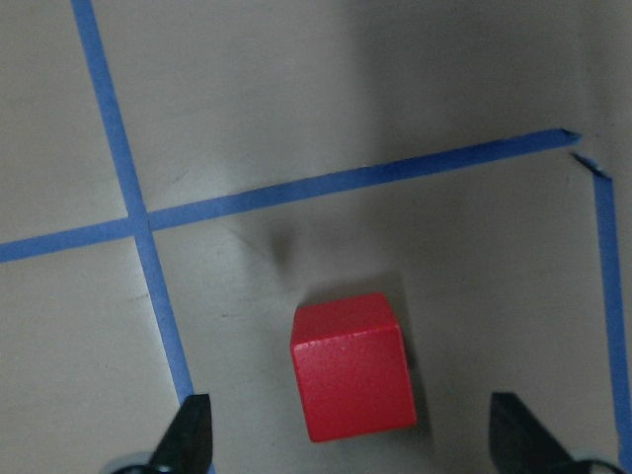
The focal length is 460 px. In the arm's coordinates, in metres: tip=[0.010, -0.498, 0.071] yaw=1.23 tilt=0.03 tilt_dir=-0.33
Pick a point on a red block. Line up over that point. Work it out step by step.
Red block: pixel (348, 345)
Going straight down, the gripper lands at: (348, 360)
Error right in the picture ≈ 0.000 m
Error up in the picture ≈ 0.006 m
Picture right, in the arm's axes = (cos(yaw), sin(yaw)) = (cos(1.23), sin(1.23)) = (0.334, 0.942)
Picture up, in the arm's axes = (-sin(yaw), cos(yaw)) = (-0.942, 0.334)
Move = error right × picture right + error up × picture up = 0.000 × (0.334, 0.942) + 0.006 × (-0.942, 0.334) = (-0.006, 0.002) m
Target = tip + move = (0.010, -0.498) + (-0.006, 0.002) = (0.004, -0.496) m
Length of the move = √((-0.006)² + 0.002²) = 0.006 m
Lined up before moving (within 0.02 m)? 0.006 < 0.02, so yes
